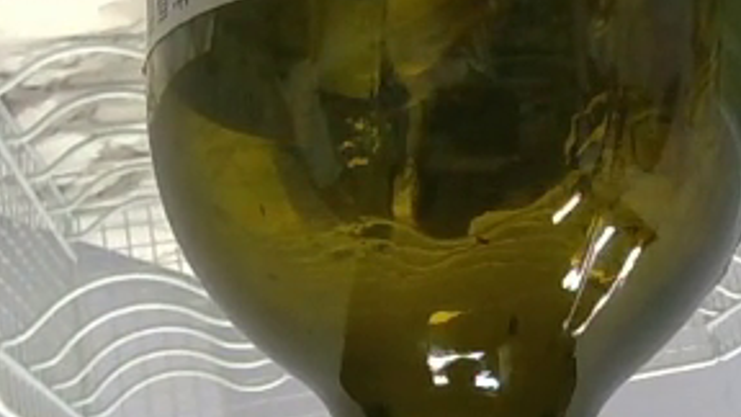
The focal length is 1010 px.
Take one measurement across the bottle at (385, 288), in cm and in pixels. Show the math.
Real size ≈ 5.5 cm
Edges: (209, 288), (708, 288)
Apparent size = 708 - 209 = 499 px
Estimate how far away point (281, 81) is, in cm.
9.5
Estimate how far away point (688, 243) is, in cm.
10.7
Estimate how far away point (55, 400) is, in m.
0.458
